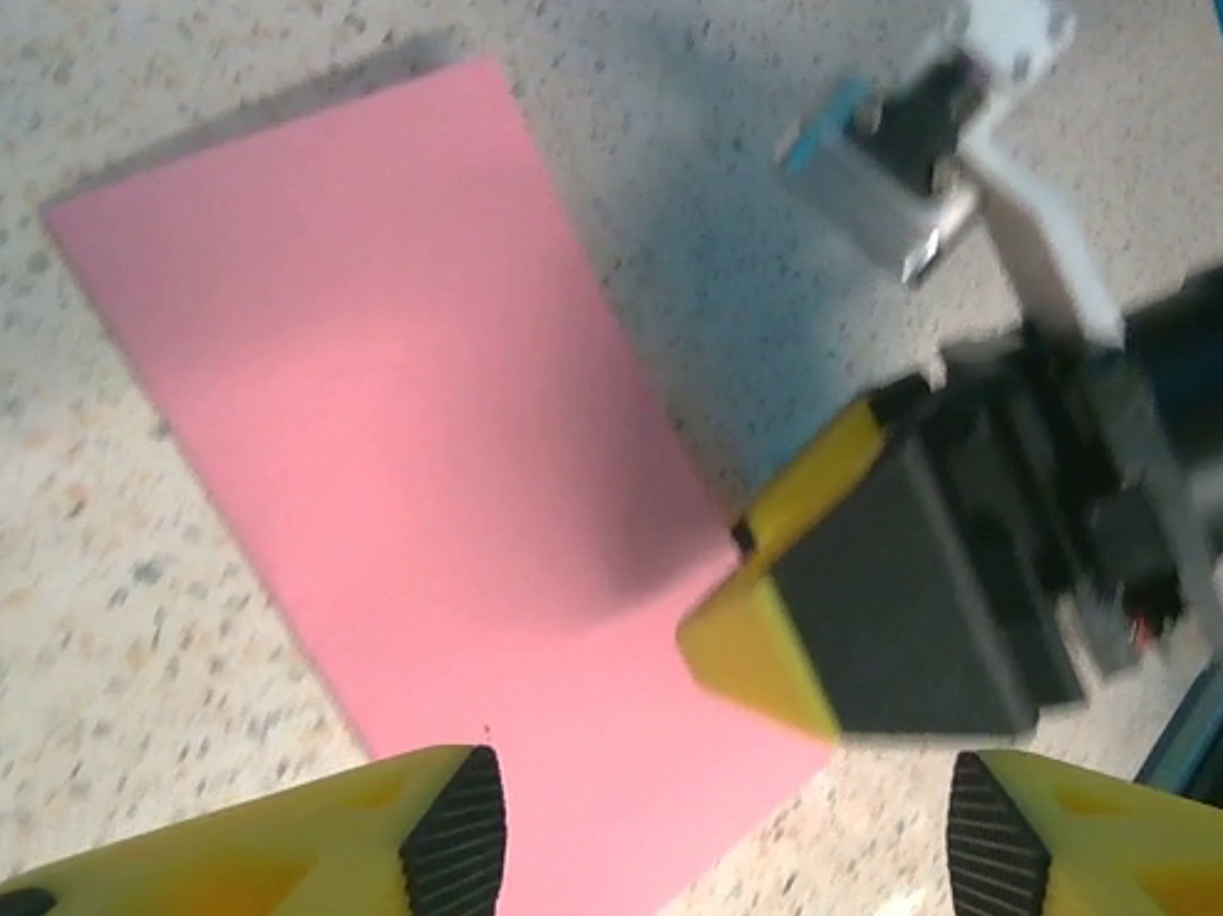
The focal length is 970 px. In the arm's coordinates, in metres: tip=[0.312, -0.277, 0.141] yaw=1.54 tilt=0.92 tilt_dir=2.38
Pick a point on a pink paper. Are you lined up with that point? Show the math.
Pink paper: at (351, 299)
Spot straight below the gripper: (295, 692)
Error right in the image ≈ 0.006 m
Error up in the image ≈ 0.081 m
Image right, in the arm's axes = (cos(yaw), sin(yaw)) = (cos(1.54), sin(1.54)) = (0.031, 1.000)
Image up, in the arm's axes = (-sin(yaw), cos(yaw)) = (-1.000, 0.031)
Move = error right · image right + error up · image up = 0.006 · (0.031, 1.000) + 0.081 · (-1.000, 0.031) = (-0.081, 0.009) m
Target = tip + move = (0.312, -0.277) + (-0.081, 0.009) = (0.231, -0.268) m
Distance to move = √((-0.081)² + 0.009²) = 0.081 m
Lined up (within 0.02 m)? 0.081 ≥ 0.02, so no
